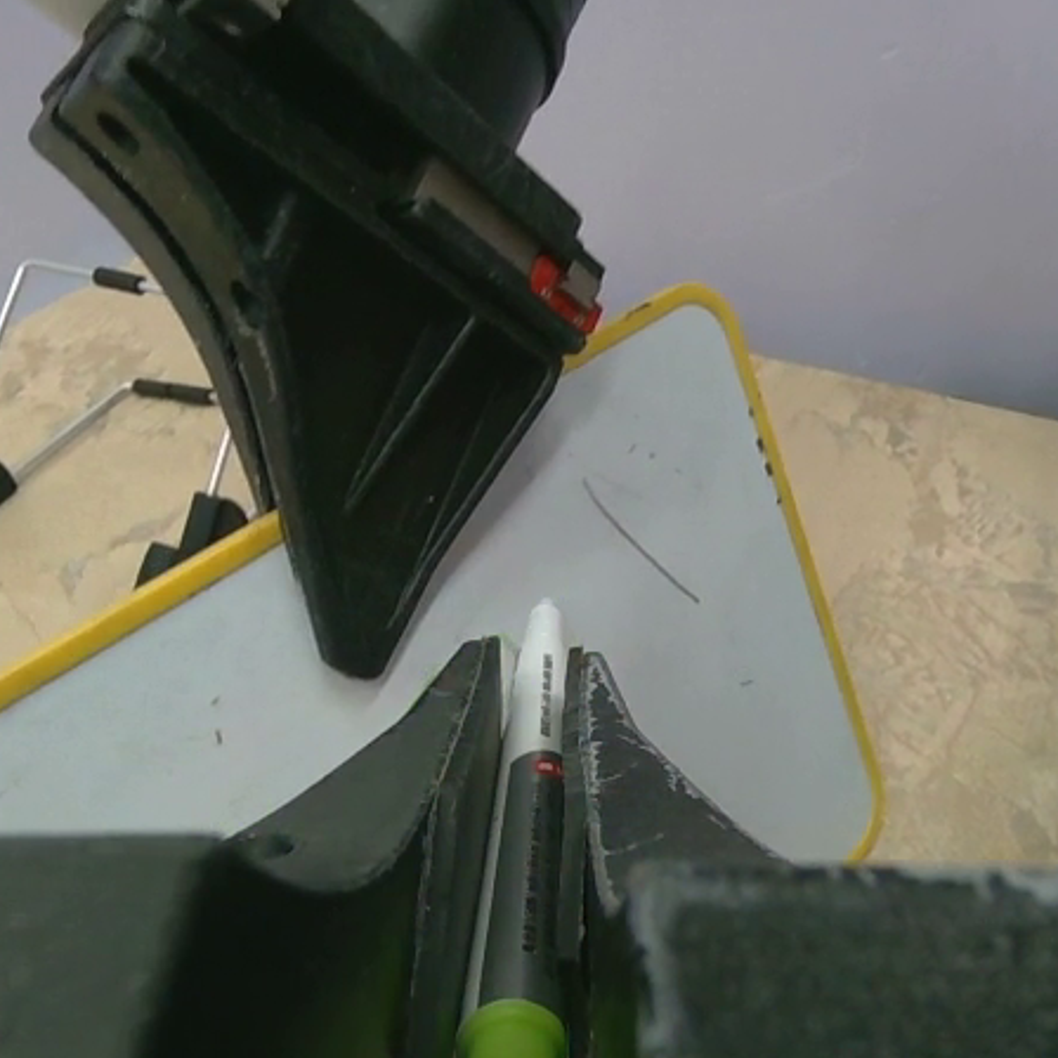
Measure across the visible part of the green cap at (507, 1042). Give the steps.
Physical size ≈ 1.0 cm
Edge pixels: (456, 1042), (565, 1042)
Apparent size = 565 - 456 = 109 px
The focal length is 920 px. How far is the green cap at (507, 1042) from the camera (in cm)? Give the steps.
Distance from the camera = focal length × physical size / apparent size = 920 × 1.0 / 109 = 8.4 cm
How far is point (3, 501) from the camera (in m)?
0.493
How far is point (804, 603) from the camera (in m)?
0.297
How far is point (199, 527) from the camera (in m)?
0.427
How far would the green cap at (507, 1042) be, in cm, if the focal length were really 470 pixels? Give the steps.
Distance from the camera = focal length × physical size / apparent size = 470 × 1.0 / 109 = 4.3 cm
